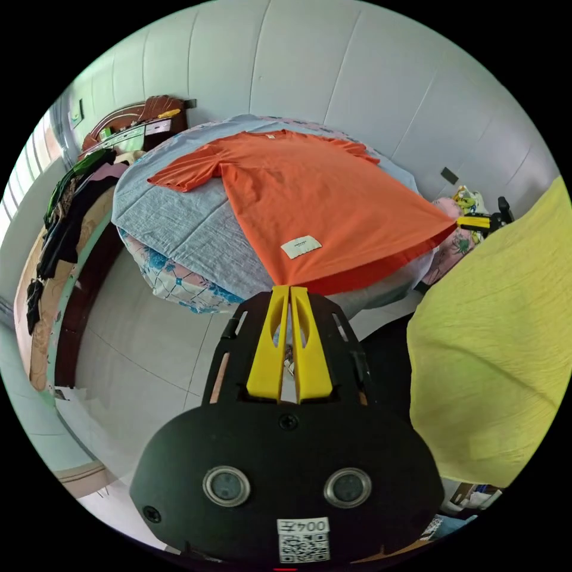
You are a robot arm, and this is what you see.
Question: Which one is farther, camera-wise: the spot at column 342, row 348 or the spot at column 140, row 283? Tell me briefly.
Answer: I'd go with the spot at column 140, row 283.

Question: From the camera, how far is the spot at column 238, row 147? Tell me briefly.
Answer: About 56.2cm from the camera.

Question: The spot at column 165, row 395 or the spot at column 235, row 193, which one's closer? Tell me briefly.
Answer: The closer one is the spot at column 235, row 193.

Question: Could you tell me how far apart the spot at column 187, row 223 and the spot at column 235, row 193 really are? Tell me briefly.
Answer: Around 16.4cm.

